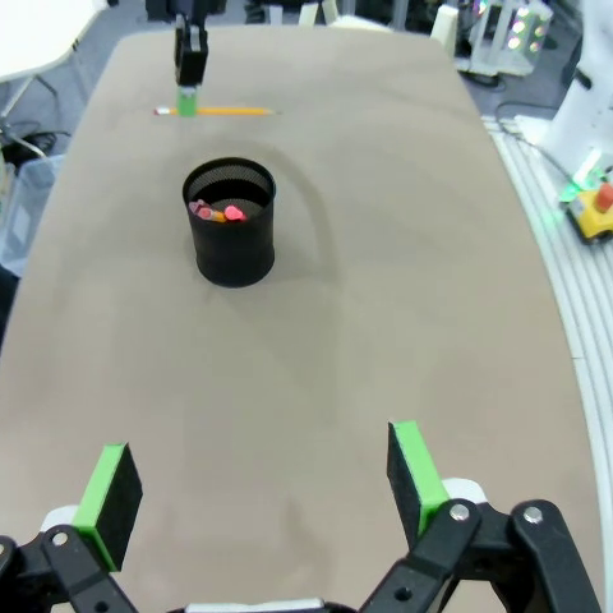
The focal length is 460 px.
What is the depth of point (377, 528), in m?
0.349
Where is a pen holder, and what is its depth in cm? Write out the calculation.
Position in the image: (234, 249)
Edges: (229, 158), (229, 286)
Apparent size = 286 - 158 = 128 px
Physical size ≈ 12.4 cm
Depth = focal length × physical size / apparent size = 460 × 12.4 / 128 = 44.6 cm
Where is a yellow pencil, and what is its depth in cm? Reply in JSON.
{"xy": [160, 109], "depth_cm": 60.9}
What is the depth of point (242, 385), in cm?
41.4
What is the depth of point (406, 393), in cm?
40.4
